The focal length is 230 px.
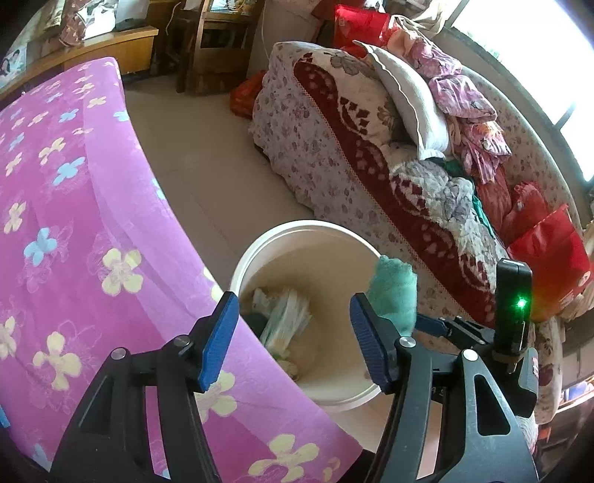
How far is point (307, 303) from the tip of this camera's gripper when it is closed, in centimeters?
34.8

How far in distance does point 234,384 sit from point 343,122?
1.947ft

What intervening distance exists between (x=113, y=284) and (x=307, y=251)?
0.990 ft

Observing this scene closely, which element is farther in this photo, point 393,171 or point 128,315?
point 393,171

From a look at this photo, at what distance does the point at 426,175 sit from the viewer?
496mm

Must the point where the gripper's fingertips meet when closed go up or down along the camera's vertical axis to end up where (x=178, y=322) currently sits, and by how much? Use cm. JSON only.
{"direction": "down", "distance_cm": 1.8}

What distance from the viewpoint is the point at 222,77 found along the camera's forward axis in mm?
1003

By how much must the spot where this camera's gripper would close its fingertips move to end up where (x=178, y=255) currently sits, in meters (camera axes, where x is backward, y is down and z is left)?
(-0.027, -0.026, 0.087)

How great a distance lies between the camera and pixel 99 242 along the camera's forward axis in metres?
0.132

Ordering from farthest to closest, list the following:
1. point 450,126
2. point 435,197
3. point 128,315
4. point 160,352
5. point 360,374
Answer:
point 450,126 > point 435,197 > point 360,374 > point 128,315 > point 160,352

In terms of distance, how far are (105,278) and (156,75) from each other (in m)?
1.647

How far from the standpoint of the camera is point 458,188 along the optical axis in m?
0.494

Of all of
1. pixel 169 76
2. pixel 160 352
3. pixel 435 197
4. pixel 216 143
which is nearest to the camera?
pixel 160 352

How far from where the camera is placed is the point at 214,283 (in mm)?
162

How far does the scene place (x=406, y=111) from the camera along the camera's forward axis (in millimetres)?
465

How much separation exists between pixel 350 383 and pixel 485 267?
45.9 cm

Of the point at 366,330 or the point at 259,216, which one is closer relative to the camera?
the point at 366,330

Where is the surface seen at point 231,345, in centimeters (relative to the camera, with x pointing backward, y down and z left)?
(-14.1, 6.9, 4.2)

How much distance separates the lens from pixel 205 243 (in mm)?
648

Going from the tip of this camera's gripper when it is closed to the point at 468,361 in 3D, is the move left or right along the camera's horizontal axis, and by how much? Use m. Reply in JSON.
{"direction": "right", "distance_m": 0.065}

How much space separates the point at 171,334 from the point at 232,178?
0.758 meters

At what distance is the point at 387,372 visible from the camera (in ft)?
0.216

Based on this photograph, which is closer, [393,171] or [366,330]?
[366,330]

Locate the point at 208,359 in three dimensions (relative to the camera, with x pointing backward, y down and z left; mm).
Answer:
(-72, 43, 31)

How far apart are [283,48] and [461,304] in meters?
0.921

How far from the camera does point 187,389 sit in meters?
0.053

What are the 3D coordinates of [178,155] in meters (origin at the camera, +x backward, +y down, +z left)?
(-0.771, -0.344, 0.456)
